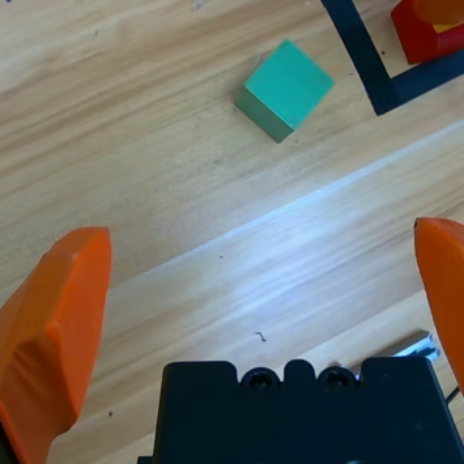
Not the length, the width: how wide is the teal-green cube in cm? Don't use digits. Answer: Five centimetres.
